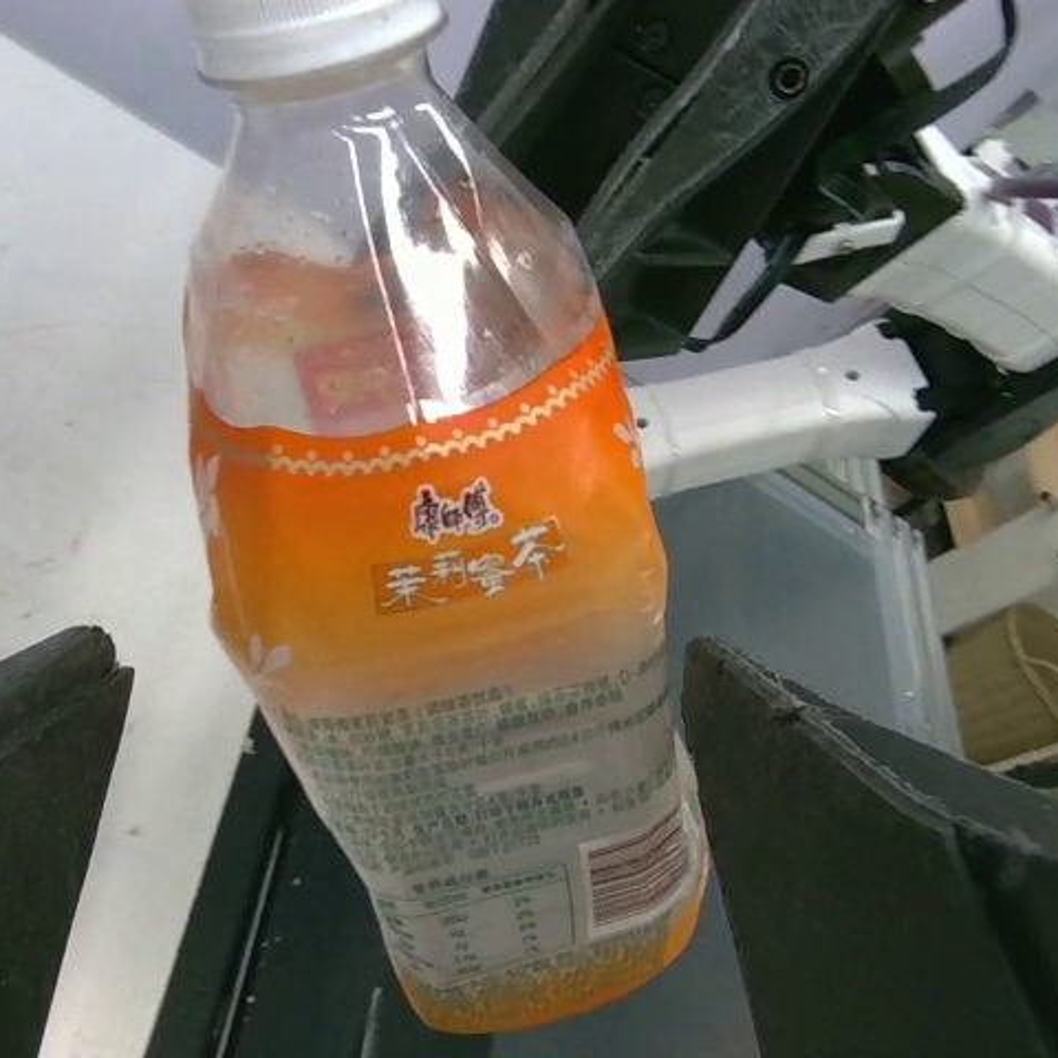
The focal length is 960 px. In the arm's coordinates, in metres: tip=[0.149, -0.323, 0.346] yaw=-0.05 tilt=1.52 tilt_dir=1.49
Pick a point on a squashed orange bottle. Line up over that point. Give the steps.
Squashed orange bottle: pixel (437, 563)
Spot straight below the gripper: (396, 648)
Offset right in the picture ≈ -0.014 m, ignoring height (the point only appears right of the landing spot because of the viewpoint)
Offset up in the picture ≈ -0.011 m, ignoring height (the point only appears above the landing spot because of the viewpoint)
Picture right, in the arm's axes = (cos(yaw), sin(yaw)) = (cos(-0.05), sin(-0.05)) = (0.999, -0.050)
Picture up, in the arm's axes = (-sin(yaw), cos(yaw)) = (0.050, 0.999)
Move = offset right · picture right + offset up · picture up = -0.014 · (0.999, -0.050) + (-0.011) · (0.050, 0.999) = (-0.015, -0.010) m
New position = tip + move = (0.149, -0.323) + (-0.015, -0.010) = (0.134, -0.333) m
Distance to move = √((-0.015)² + (-0.010)²) = 0.018 m
Already lined up (within 0.02 m)? 0.018 < 0.02, so yes
